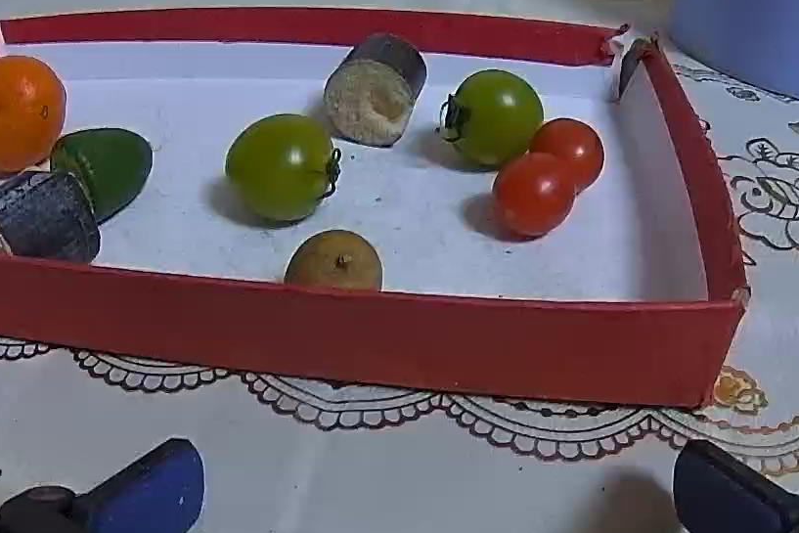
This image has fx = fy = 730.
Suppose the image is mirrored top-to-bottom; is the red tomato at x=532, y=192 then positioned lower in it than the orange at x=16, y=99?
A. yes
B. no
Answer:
B.
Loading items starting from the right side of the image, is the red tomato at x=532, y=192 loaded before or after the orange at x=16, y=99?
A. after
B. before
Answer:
B.
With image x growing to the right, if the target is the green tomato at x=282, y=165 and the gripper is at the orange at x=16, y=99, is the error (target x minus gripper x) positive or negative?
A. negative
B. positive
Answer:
B.
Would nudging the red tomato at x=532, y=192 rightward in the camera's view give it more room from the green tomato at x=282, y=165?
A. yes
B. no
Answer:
A.
